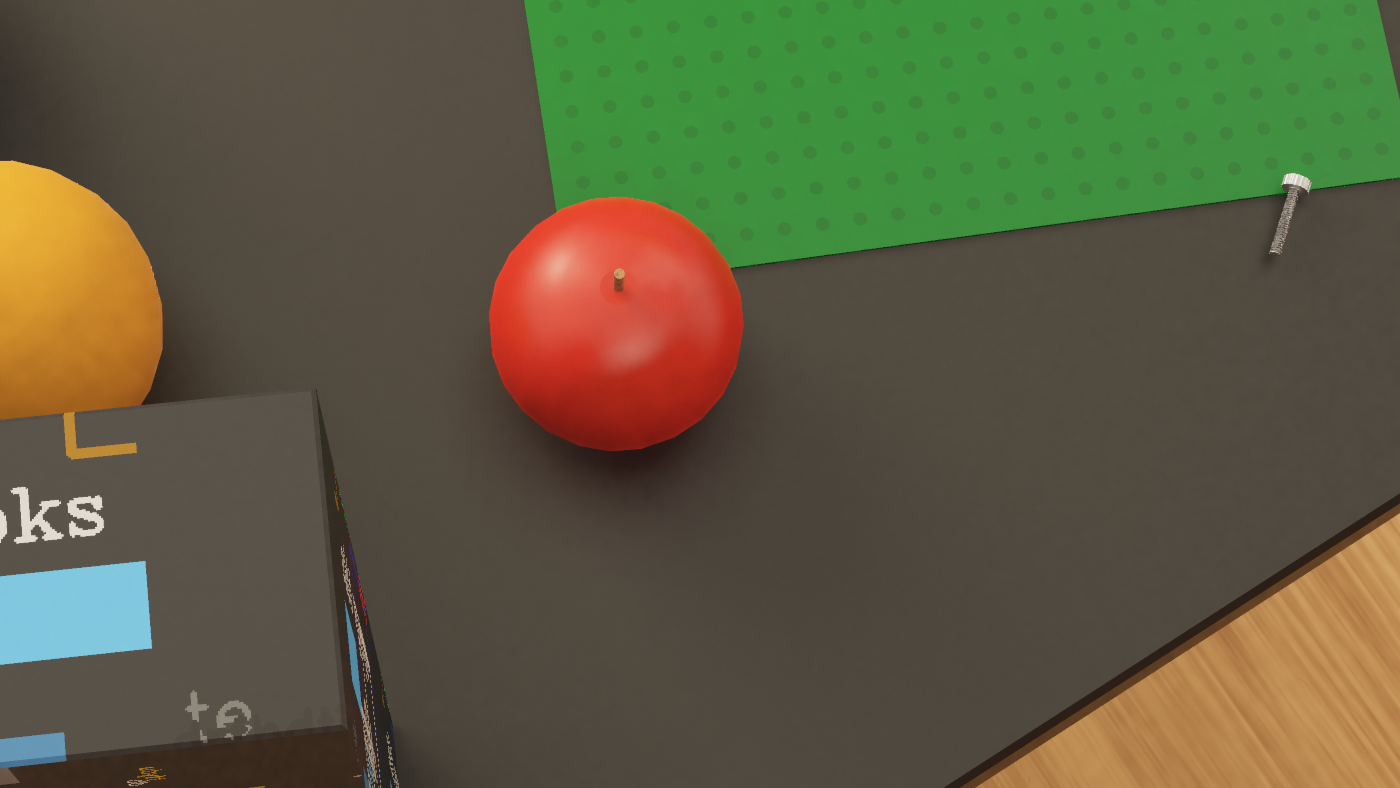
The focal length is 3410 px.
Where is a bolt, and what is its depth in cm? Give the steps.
Position in the image: (1293, 190)
Endpoints: (1276, 255), (1299, 175)
Span in pixels = √((1299 − 1276)² + (255 − 175)²) = 83 px
Actual span ≈ 2.1 cm
Distance = focal length × actual span / span in pixels = 3410 × 2.1 / 83 = 86.3 cm
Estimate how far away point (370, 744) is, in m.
0.64
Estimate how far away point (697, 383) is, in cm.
80.6
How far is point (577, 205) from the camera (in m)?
0.82
